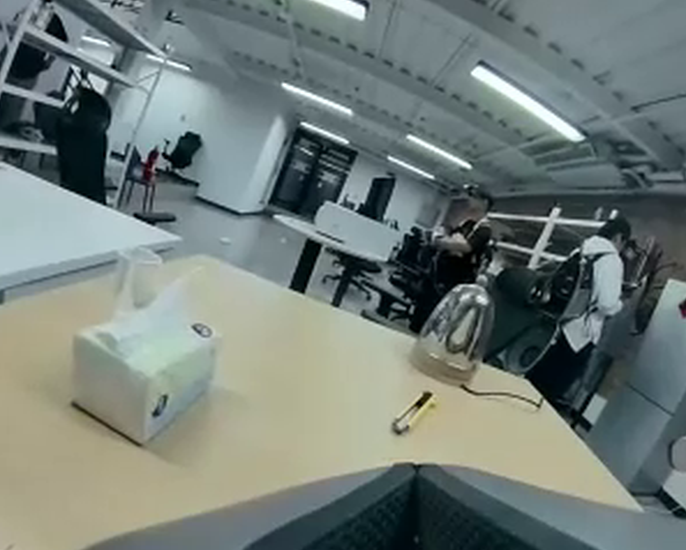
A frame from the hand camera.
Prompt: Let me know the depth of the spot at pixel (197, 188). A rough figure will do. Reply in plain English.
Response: Relative to the camera, the spot at pixel (197, 188) sits at a depth of 545 centimeters.

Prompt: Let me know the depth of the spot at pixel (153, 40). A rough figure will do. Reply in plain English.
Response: Relative to the camera, the spot at pixel (153, 40) sits at a depth of 361 centimeters.

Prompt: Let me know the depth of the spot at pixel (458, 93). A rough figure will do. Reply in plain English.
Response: Relative to the camera, the spot at pixel (458, 93) sits at a depth of 385 centimeters.

